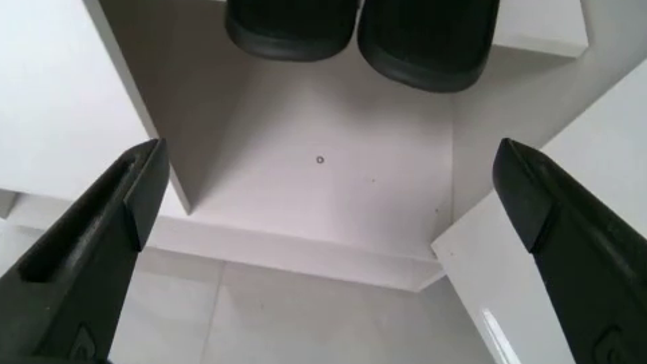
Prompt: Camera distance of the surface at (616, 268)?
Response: Estimated at 0.08 metres.

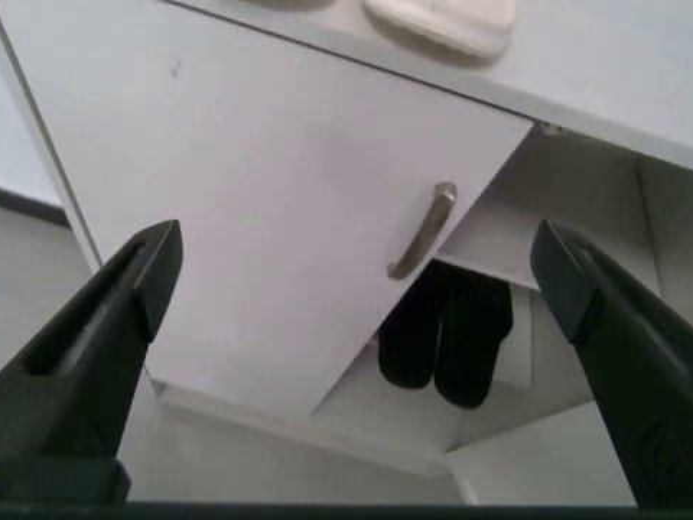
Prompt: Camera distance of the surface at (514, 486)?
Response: Estimated at 0.64 metres.

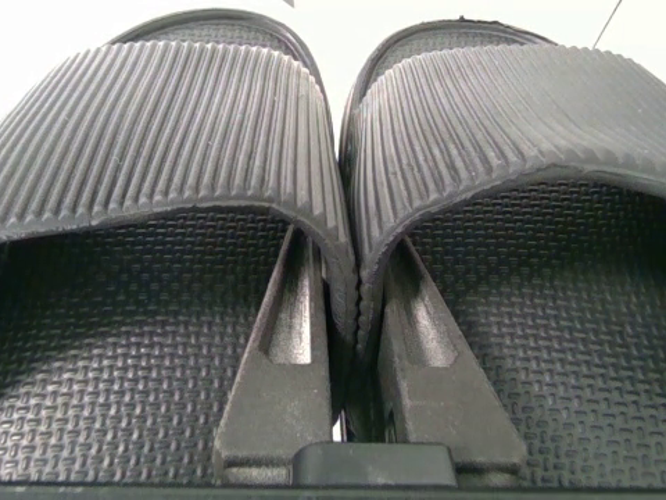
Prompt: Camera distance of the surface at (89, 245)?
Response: Estimated at 0.11 metres.

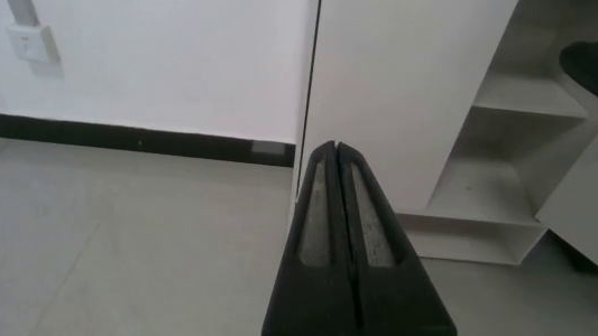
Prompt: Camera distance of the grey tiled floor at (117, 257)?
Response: Estimated at 0.76 metres.

